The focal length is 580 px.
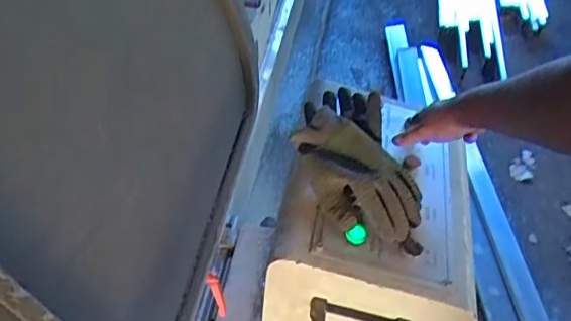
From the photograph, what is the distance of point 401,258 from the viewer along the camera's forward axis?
2.570 feet

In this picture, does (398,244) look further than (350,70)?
No

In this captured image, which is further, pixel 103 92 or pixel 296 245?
pixel 296 245

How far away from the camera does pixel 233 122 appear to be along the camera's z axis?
854mm

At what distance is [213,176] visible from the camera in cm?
94.0

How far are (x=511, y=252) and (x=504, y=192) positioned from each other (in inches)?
11.59

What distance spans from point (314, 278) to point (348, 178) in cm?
14.9

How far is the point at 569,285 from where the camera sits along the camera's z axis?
1.670m

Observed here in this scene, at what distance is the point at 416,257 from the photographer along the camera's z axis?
78.2 centimetres

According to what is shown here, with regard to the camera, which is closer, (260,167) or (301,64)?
(260,167)

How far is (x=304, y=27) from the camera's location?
2.720m

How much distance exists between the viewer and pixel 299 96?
2.247 metres

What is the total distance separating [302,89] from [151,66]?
1.799 metres

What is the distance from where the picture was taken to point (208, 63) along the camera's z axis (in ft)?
1.995

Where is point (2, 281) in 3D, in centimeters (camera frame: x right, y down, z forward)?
(-14.7, 6.3, 30.1)

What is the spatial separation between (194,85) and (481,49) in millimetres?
2256

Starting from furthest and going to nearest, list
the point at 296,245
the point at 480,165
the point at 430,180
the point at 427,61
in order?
1. the point at 427,61
2. the point at 480,165
3. the point at 430,180
4. the point at 296,245

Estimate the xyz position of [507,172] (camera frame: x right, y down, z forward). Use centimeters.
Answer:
(79.3, 4.1, 206.4)

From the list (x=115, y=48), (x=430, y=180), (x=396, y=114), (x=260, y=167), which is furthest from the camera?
(x=260, y=167)

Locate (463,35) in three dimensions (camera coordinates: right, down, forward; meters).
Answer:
(0.841, -0.589, 2.736)

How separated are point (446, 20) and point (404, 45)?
0.801 ft

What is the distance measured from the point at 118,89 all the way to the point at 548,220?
1675mm

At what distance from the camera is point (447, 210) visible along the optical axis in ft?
2.861
